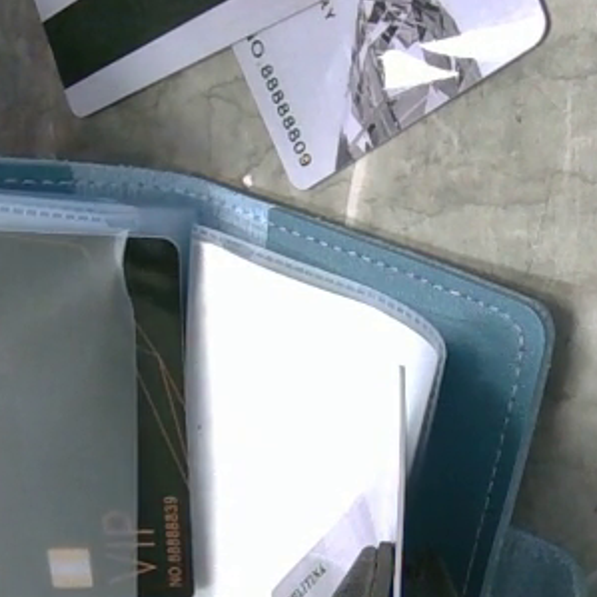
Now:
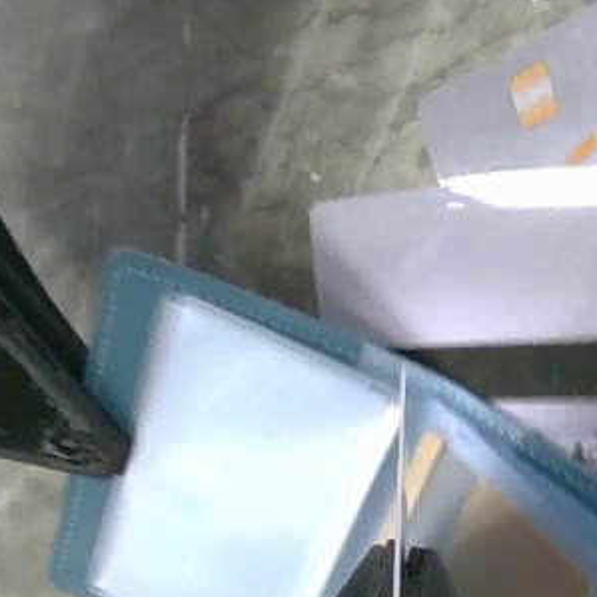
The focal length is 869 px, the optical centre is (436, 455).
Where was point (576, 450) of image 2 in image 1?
[340, 146]
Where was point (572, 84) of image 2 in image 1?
out of view
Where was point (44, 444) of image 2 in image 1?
moved
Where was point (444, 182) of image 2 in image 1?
out of view
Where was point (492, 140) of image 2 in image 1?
out of view
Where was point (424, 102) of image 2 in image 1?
out of view
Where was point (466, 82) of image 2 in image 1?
out of view
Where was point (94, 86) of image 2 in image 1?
out of view
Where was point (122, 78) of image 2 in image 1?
out of view
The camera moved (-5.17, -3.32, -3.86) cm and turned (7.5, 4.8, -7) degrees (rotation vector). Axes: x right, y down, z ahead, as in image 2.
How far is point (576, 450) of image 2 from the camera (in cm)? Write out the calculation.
In image 1: (340, 146)
Lens distortion: small
With the camera's turn undone = (340, 146) rotated by (-7.5, -4.8, 7) degrees = (301, 253)
Disparity in x = 301 - 576 = -275 px
Pixels from centre = 301 - 436 = -135 px
Depth = (focal length * move right - pixels from centre * move ahead) / disparity = (869 * (-5.17) - (-135) * (-3.86)) / (-275) = (-4492.73 - 521.1) / (-275) = -5013.83 / (-275) = 18.2 cm
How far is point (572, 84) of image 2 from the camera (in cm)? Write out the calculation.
In image 1: out of view, so can't triangulate
Depth by eye: about 17.0 cm
